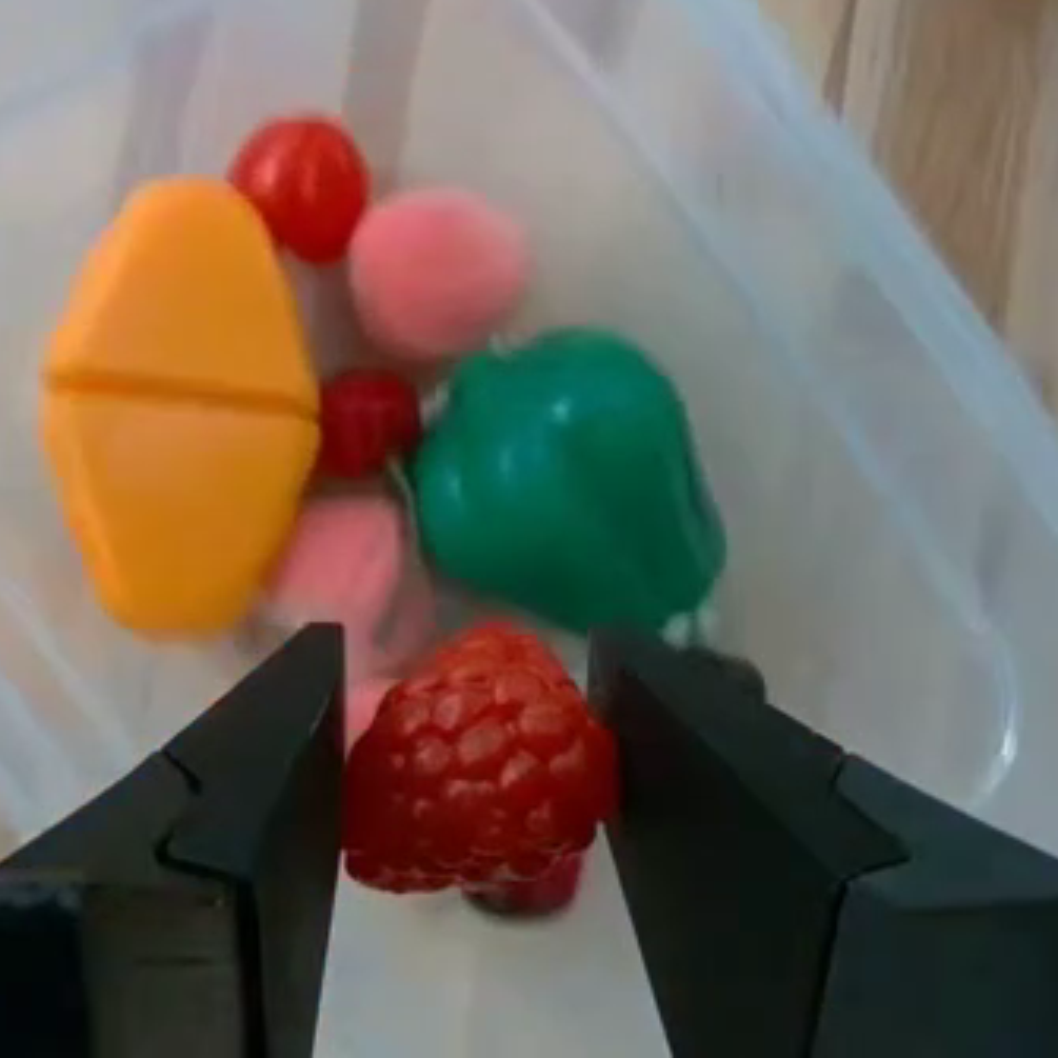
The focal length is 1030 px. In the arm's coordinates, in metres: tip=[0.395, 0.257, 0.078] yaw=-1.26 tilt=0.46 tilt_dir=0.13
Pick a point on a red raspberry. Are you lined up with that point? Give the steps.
Red raspberry: at (481, 772)
Where the gripper would land: (486, 677)
Gap right in the image ≈ -0.003 m
Gap up in the image ≈ -0.007 m
Image right, in the arm's axes = (cos(yaw), sin(yaw)) = (cos(-1.26), sin(-1.26)) = (0.306, -0.952)
Image up, in the arm's axes = (-sin(yaw), cos(yaw)) = (0.952, 0.306)
Move = gap right × image right + gap up × image up = -0.003 × (0.306, -0.952) + (-0.007) × (0.952, 0.306) = (-0.008, 0.001) m
Target = tip + move = (0.395, 0.257) + (-0.008, 0.001) = (0.387, 0.258) m
Length of the move = √((-0.008)² + 0.001²) = 0.008 m
Lined up (within 0.02 m)? 0.008 < 0.02, so yes
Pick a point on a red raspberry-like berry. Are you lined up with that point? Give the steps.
Red raspberry-like berry: at (367, 415)
Where the gripper would land: (486, 677)
Gap right in the image ≈ -0.008 m
Gap up in the image ≈ 0.041 m
Image right, in the arm's axes = (cos(yaw), sin(yaw)) = (cos(-1.26), sin(-1.26)) = (0.306, -0.952)
Image up, in the arm's axes = (-sin(yaw), cos(yaw)) = (0.952, 0.306)
Move = gap right × image right + gap up × image up = -0.008 × (0.306, -0.952) + 0.041 × (0.952, 0.306) = (0.037, 0.020) m
Target = tip + move = (0.395, 0.257) + (0.037, 0.020) = (0.432, 0.277) m
Length of the move = √(0.037² + 0.020²) = 0.042 m
Lined up (within 0.02 m)? 0.042 ≥ 0.02, so no
